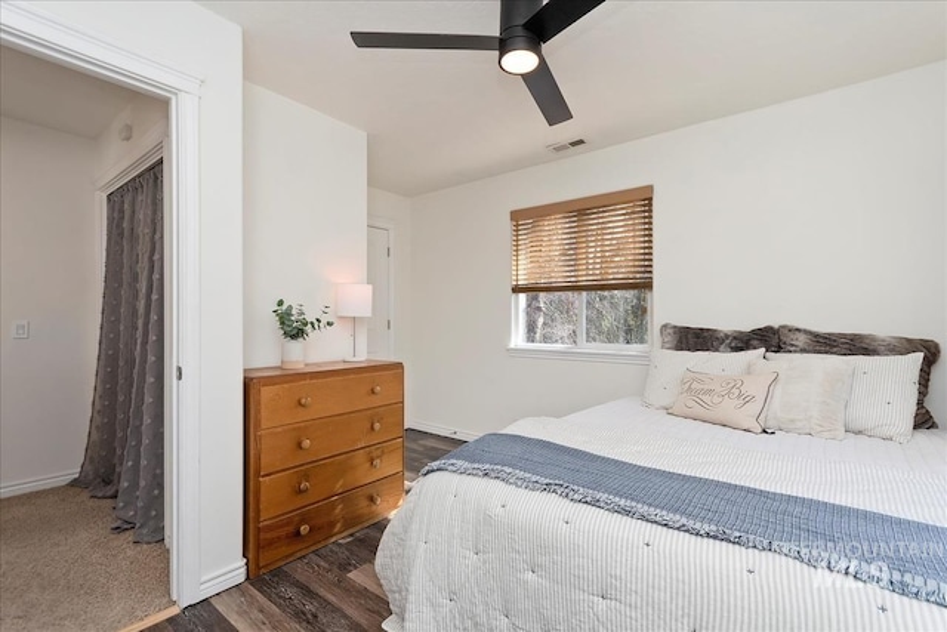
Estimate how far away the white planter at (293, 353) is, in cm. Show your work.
Opposite edges: (293, 339), (293, 369)
Physical size ≈ 16.2 cm
Size in pixels = 369 − 339 = 30 px
Focal length ≈ 450 px
Depth = focal length × physical size / size in pixels = 450 × 16.2 / 30 = 243.0 cm
